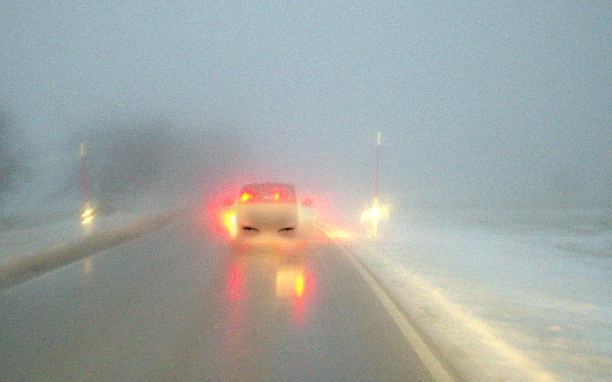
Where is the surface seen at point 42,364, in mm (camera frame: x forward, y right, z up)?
(8719, -2090, -1405)

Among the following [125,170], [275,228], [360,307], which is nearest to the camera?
[360,307]

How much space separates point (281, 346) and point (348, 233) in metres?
19.1

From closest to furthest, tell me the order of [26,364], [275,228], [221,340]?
[26,364]
[221,340]
[275,228]

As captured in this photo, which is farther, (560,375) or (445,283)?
(445,283)

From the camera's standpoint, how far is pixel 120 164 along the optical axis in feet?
83.9

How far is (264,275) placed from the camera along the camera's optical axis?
2159cm

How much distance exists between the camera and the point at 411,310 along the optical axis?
1201cm

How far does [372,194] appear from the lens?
2567 centimetres

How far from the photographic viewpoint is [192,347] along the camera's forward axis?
9553 millimetres

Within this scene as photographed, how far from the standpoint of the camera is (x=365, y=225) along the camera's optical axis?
2569 centimetres

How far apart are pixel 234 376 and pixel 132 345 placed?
1.67 metres

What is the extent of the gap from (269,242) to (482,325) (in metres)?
11.1

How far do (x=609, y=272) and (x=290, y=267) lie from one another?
639cm

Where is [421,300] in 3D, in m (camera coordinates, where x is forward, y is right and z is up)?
(12.96, 1.40, -1.34)

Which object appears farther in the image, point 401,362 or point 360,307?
point 360,307

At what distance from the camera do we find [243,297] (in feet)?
43.6

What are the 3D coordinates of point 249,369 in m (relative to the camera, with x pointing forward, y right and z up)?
(8.38, -0.42, -1.39)

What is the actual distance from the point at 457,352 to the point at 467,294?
13.5 feet

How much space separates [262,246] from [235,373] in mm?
13410

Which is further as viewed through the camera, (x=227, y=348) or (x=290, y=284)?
(x=290, y=284)

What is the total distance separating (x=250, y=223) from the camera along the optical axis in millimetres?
21605

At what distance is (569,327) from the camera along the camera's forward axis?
11249mm
